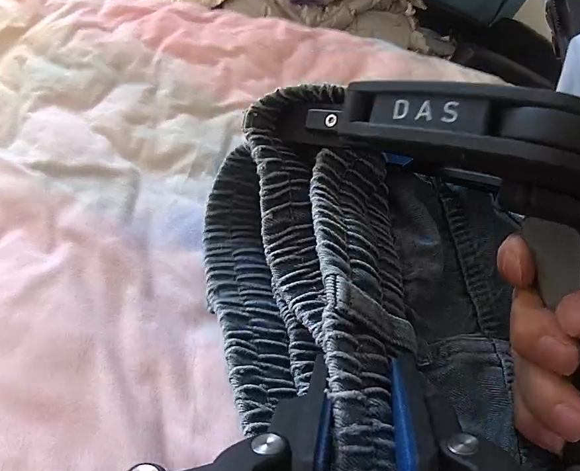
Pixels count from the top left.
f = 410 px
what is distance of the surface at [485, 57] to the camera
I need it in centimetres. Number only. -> 94.3
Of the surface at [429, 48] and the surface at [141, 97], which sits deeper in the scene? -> surface at [429, 48]
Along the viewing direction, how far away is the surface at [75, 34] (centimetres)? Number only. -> 32.1
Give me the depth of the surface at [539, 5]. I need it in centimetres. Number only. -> 139.8
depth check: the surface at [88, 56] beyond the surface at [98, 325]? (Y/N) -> Y
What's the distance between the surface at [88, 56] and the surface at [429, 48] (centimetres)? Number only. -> 121.9
